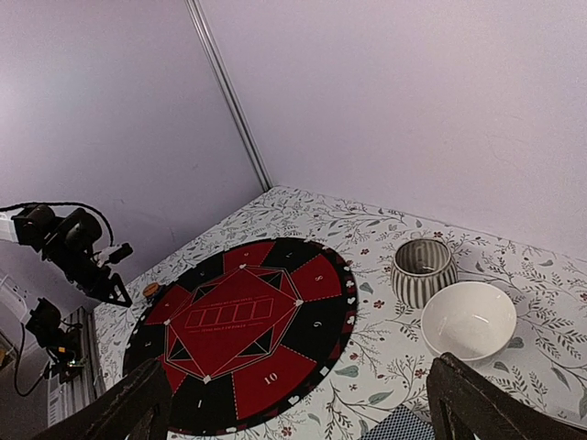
Which way should the white bowl at (470, 318) slide to get farther from the centre of the photo, right or left?
1) right
2) left
1

From the wrist camera's view, if the gripper slides left, is it moving toward or away from the ribbed grey cup at (420, 261)?
1) toward
2) away from
2

Would tapping the white bowl at (470, 318) from the left move it closer to the middle of the image?
1) no
2) yes
1

